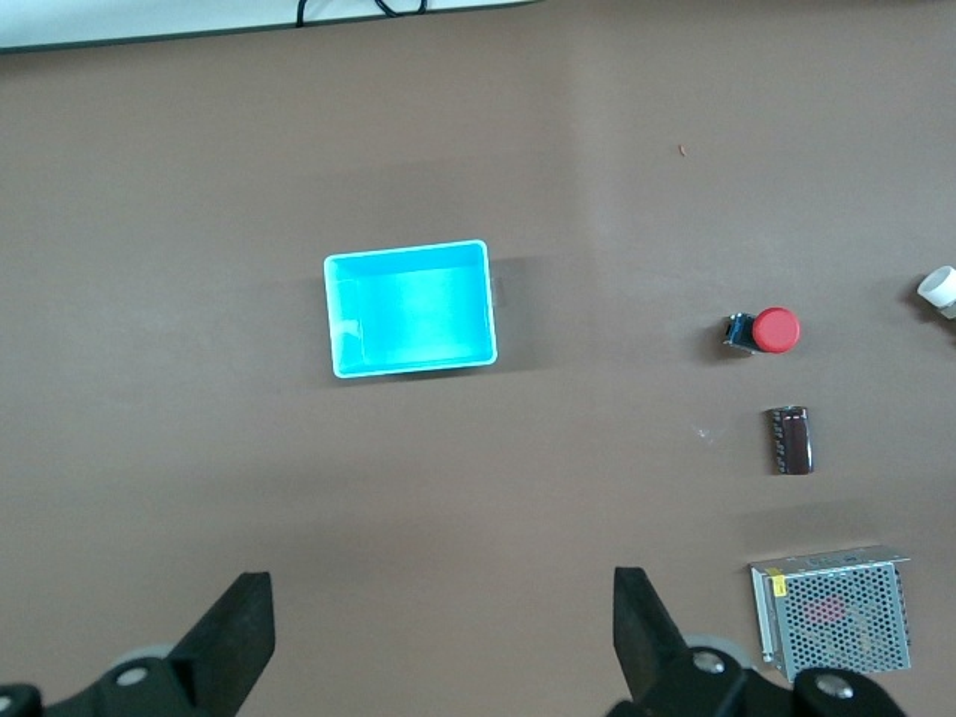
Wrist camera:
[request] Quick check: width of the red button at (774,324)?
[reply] 1.5 in
